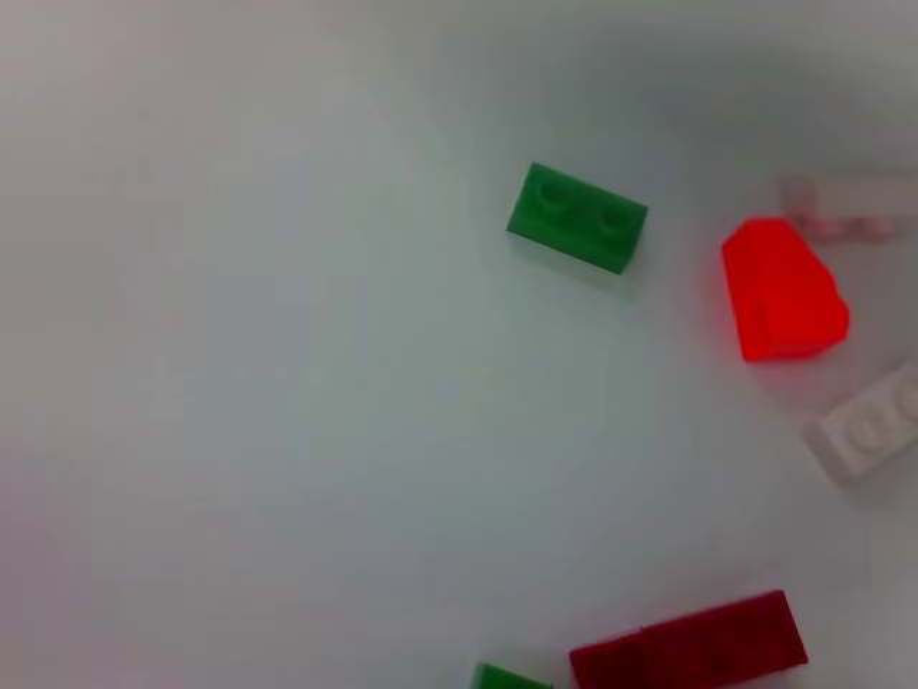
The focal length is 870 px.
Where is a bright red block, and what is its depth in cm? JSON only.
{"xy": [792, 315], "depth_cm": 20.7}
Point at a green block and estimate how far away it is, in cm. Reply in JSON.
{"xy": [565, 214], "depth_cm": 21.1}
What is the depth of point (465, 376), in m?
0.207
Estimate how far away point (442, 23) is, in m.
0.236
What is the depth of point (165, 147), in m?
0.215
